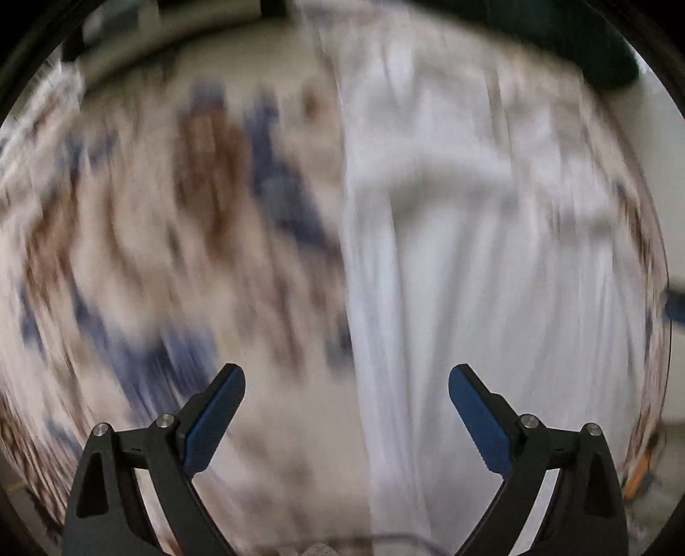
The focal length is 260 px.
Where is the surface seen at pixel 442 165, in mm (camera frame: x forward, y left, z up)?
(168, -73, 93)

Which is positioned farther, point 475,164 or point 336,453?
point 475,164

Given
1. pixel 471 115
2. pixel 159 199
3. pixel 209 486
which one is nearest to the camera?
pixel 209 486

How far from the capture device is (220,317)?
0.15 meters

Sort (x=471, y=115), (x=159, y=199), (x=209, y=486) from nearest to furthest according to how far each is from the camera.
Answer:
(x=209, y=486), (x=159, y=199), (x=471, y=115)

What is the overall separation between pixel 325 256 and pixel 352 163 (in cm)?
6.8

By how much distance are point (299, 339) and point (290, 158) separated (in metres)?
0.12

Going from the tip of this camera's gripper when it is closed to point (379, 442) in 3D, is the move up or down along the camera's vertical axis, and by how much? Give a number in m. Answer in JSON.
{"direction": "down", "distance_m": 0.056}

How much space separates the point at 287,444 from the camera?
140mm

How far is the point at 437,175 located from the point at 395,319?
0.353 feet

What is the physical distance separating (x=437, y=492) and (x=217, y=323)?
19.0cm

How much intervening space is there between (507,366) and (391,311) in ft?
0.32

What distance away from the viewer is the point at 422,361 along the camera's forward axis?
14.4cm

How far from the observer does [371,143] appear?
165 mm

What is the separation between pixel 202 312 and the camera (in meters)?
0.14

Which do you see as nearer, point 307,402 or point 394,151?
point 307,402

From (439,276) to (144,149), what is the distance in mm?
263

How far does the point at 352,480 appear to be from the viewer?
139 mm

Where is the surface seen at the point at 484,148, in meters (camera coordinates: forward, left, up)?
(0.174, -0.119, 0.120)

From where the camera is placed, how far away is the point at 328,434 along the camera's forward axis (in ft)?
0.47

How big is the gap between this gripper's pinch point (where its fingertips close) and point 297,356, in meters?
0.03

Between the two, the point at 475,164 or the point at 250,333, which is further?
the point at 475,164

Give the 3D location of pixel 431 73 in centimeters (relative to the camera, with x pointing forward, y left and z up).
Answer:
(18.4, -8.8, 21.7)

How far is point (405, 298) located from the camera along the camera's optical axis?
0.15m

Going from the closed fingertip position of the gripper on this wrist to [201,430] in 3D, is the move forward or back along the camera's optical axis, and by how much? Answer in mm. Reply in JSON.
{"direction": "back", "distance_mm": 65}

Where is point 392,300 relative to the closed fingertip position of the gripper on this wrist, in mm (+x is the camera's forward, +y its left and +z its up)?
(17, -28, 29)

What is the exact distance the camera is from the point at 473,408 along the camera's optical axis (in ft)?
0.27
